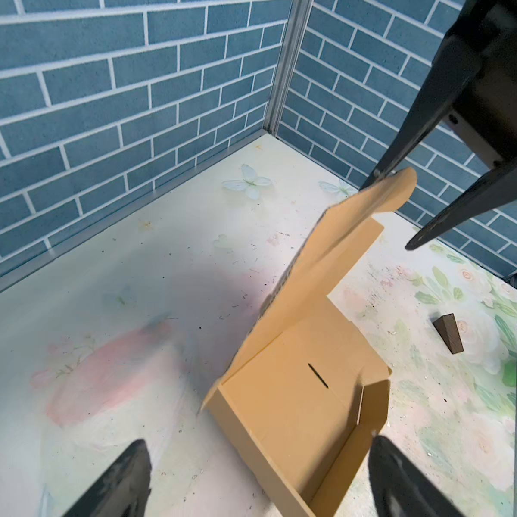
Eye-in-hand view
Query: Checking alignment with the box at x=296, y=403: does the arm go left or right?
Result: right
